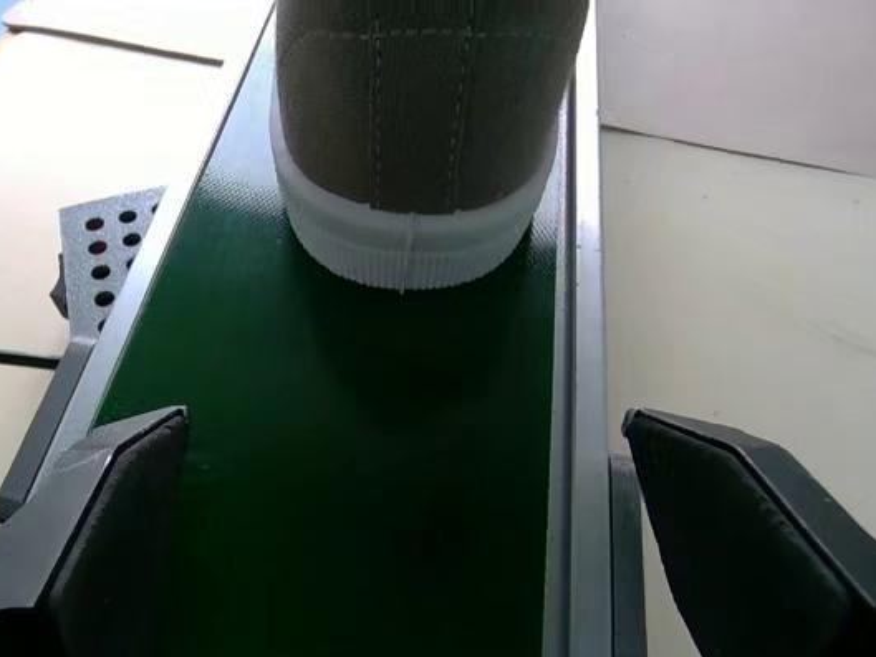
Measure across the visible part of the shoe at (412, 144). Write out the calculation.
Real size ≈ 5.2 cm
Endpoints: (272, 144), (555, 144)
Apparent size = 555 − 272 = 283 px
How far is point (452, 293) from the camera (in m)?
0.13
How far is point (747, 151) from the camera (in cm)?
22.5
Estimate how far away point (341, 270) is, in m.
0.13
